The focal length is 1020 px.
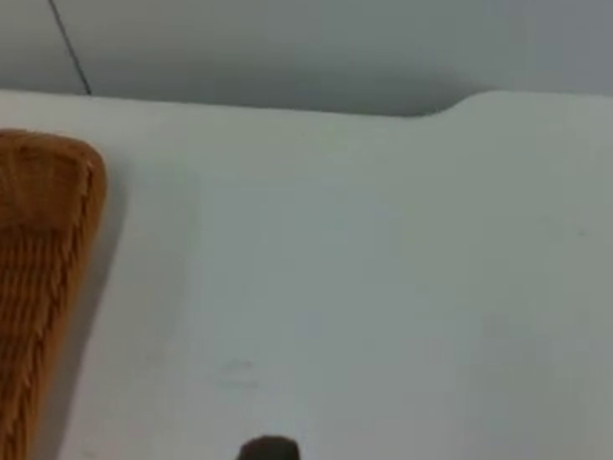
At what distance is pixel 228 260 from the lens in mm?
632

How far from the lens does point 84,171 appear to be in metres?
0.597

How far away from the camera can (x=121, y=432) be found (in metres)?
0.573

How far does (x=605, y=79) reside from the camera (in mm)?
664

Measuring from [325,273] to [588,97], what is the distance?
8.67 inches

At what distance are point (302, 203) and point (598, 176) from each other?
189 millimetres

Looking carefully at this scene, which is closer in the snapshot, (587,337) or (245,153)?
(587,337)

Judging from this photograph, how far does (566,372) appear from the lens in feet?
1.866

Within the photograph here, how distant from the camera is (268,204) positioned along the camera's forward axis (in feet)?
2.144

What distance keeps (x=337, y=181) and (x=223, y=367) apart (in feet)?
0.483

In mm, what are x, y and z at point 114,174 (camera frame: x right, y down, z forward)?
(-126, -36, 679)

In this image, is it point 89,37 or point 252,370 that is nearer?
point 252,370

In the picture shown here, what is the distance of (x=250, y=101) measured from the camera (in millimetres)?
747

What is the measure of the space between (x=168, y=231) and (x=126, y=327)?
7.1cm

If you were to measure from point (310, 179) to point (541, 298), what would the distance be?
6.60 inches

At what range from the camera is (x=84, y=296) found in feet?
2.054

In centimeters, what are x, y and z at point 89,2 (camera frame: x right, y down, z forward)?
(-14.2, -15.0, 68.1)

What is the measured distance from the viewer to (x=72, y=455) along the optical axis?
568mm

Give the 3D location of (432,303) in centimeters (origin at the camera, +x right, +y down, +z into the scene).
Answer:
(7.5, 4.4, 60.1)

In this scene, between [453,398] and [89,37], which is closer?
[453,398]

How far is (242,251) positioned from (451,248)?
0.425ft
